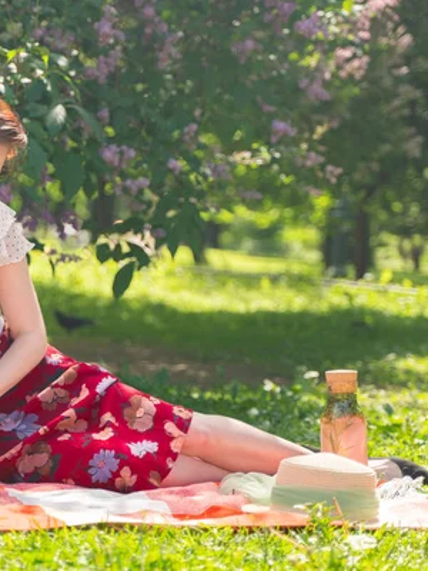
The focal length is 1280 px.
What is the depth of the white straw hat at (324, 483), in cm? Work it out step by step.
Edge pixels: (275, 477), (377, 498)
Physical span ≈ 29.3 cm
Apparent span = sqrt((377 - 275)^2 + (498 - 477)^2) = 104 px
Distance = focal length * physical span / apparent span = 1280 * 29.3 / 104 = 360.6 cm
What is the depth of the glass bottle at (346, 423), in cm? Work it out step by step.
Edge pixels: (341, 369), (345, 457)
Physical span ≈ 28.2 cm
Apparent span = sqrt((345 - 341)^2 + (457 - 369)^2) = 88 px
Distance = focal length * physical span / apparent span = 1280 * 28.2 / 88 = 410.2 cm
